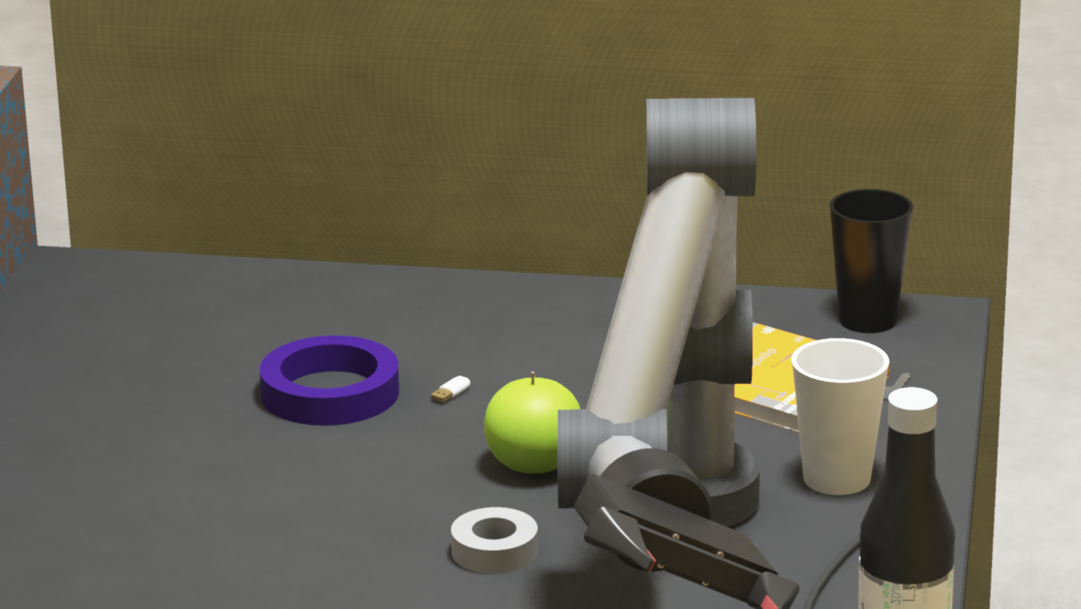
In this picture, how far from the camera is the cup at column 869, row 256? I need it in feet. Answer in a sentence.
Answer:
The depth of the cup at column 869, row 256 is 8.5 ft.
Guess how far the point at column 276, row 355 is from the lens. I need it in feet. Answer in a sentence.
Answer:
The distance from the camera to the point at column 276, row 355 is 8.4 ft.
what is distance of the point at column 592, row 421 to the camera
I need it in feet. Answer in a sentence.
Answer:
In camera coordinates, the point at column 592, row 421 has a depth of 7.3 ft.
Estimate how far the cup at column 869, row 256 lies from the point at column 276, row 355 in the physical scene. I need it in feet. Answer in a sentence.
Answer:
The distance from the point at column 276, row 355 to the cup at column 869, row 256 is 1.6 ft.
How far into the scene is the point at column 307, row 348, counting from the camera? I need it in feet. Answer in a sentence.
Answer:
The point at column 307, row 348 has a depth from the camera of 8.5 ft.
In terms of distance to the camera, which is greater: the point at column 504, row 420 or the point at column 308, row 32? Answer in a sentence.
Answer:
Comparing the point at column 308, row 32 and the point at column 504, row 420, the more distant object is the point at column 308, row 32.
How far into the scene is the point at column 510, row 256, counting from the camera? I need it in feet. Answer in a sentence.
Answer:
The point at column 510, row 256 sits 9.6 ft from the camera.
Let me know the depth of the point at column 289, row 392. I need it in feet. Answer in a sentence.
Answer:
The point at column 289, row 392 sits 8.2 ft from the camera.
